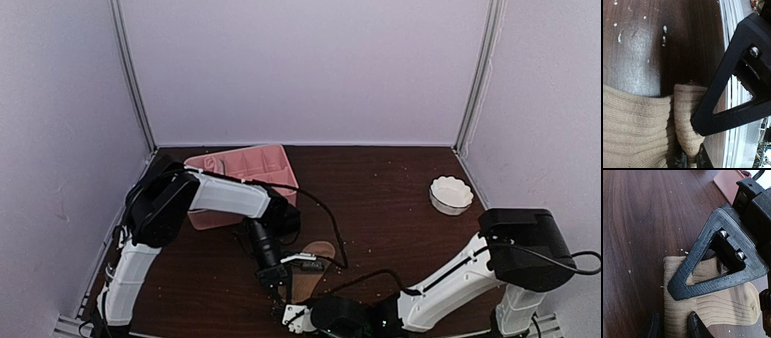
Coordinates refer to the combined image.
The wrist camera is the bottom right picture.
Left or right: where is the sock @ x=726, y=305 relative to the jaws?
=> right
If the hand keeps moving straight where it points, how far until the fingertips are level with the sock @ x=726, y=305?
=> 3.6 centimetres
